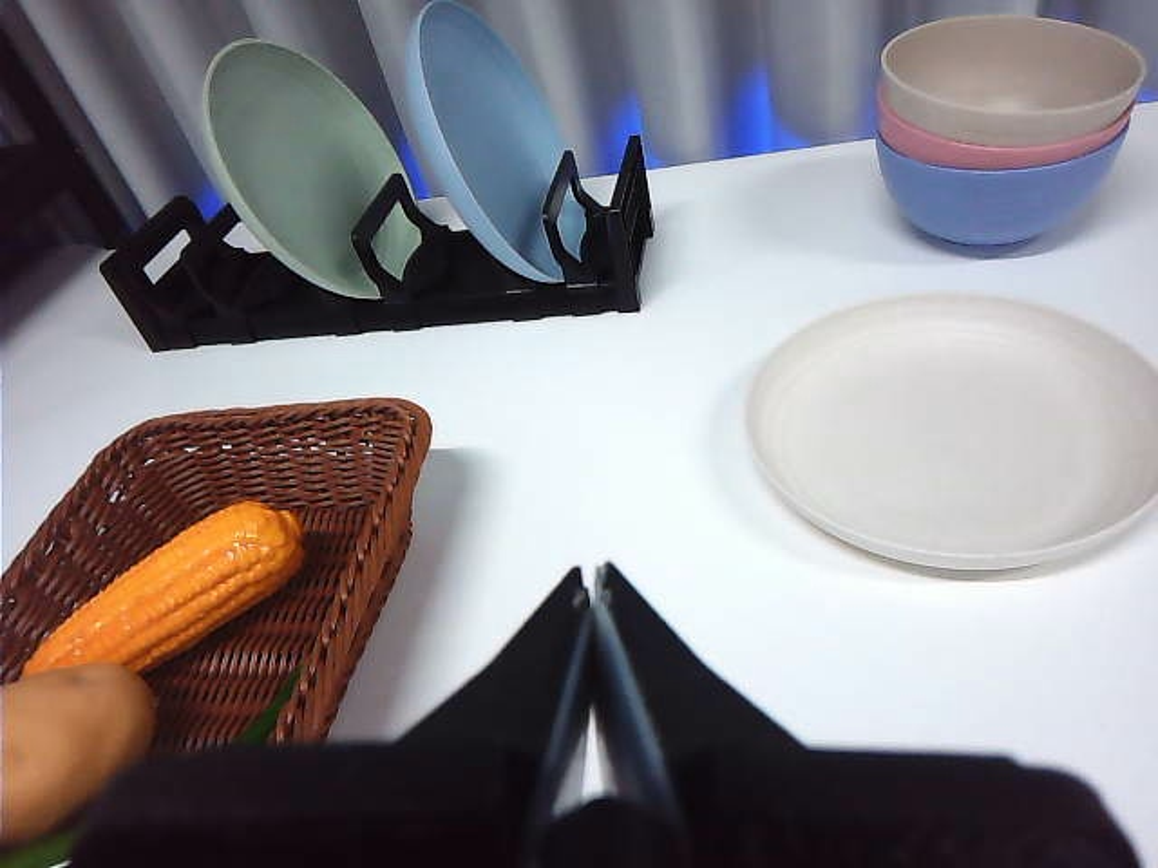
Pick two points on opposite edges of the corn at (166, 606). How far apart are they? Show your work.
True size ≈ 4.7 cm
Endpoints: (138, 563), (192, 647)
Apparent size = √((192 - 138)² + (647 - 563)²) = 100 px
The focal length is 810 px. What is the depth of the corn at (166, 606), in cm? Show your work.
Distance from the camera = focal length × true size / apparent size = 810 × 4.7 / 100 = 38.1 cm
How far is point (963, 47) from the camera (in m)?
0.557
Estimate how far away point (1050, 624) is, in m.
0.344
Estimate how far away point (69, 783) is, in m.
0.305
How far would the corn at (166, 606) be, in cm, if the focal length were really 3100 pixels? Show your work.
Distance from the camera = focal length × true size / apparent size = 3100 × 4.7 / 100 = 145.7 cm
